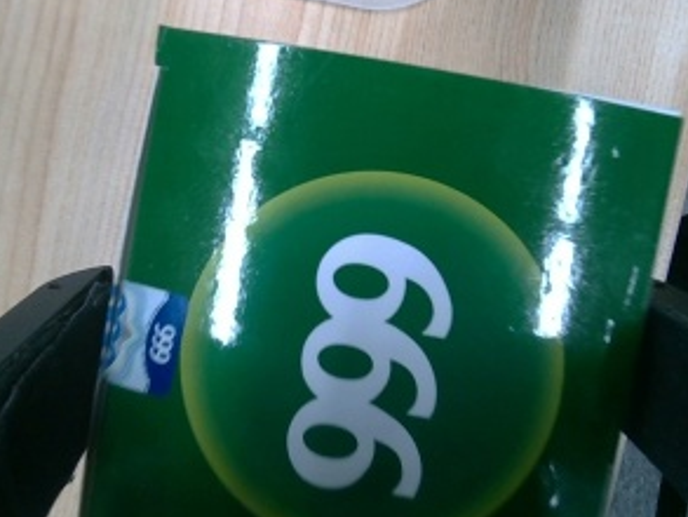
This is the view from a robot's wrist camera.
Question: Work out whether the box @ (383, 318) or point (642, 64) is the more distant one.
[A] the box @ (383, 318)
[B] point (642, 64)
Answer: [B]

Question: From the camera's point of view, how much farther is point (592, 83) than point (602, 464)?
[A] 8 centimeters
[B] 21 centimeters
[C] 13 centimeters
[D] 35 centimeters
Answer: [A]

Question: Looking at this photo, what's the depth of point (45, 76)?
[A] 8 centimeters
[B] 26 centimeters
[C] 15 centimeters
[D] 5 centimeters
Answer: [C]

